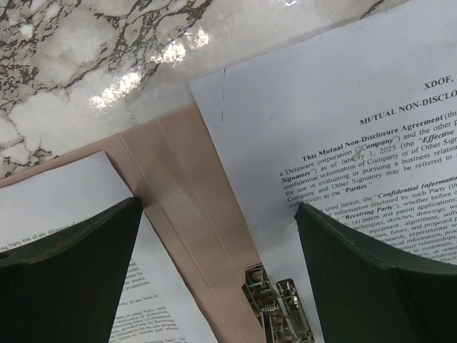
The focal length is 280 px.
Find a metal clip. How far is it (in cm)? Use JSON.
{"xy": [278, 310], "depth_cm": 18.6}
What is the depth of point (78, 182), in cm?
14.7
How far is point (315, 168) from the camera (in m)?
0.140
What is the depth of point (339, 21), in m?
0.110
